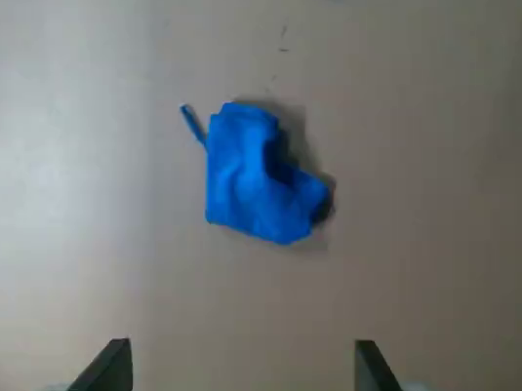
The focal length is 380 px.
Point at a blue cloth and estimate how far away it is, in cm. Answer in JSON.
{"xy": [257, 184], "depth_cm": 38.2}
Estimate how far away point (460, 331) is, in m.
0.478
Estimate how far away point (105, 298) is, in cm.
49.3
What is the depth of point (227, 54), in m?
0.385
